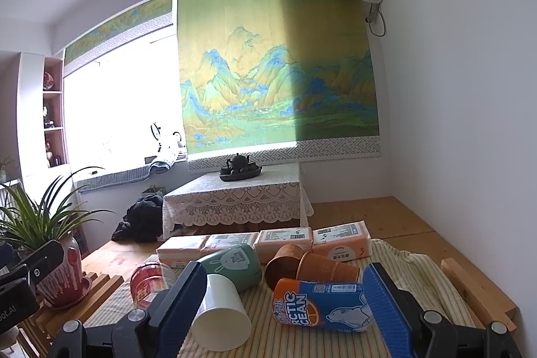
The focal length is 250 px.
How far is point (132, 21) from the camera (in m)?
1.507
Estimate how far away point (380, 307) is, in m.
0.090
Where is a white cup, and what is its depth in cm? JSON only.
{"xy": [220, 324], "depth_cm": 26.5}
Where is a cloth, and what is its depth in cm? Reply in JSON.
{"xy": [274, 196], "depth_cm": 116.6}
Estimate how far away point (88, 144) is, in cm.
238.6
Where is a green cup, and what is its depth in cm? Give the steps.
Location: (238, 262)
Opposite edges: (224, 249), (239, 291)
Span in pixels = sqrt((239 - 224)^2 + (291 - 249)^2) = 45 px
True span: about 7.2 cm
Distance = focal length * true span / span in pixels = 250 * 7.2 / 45 = 40.0 cm
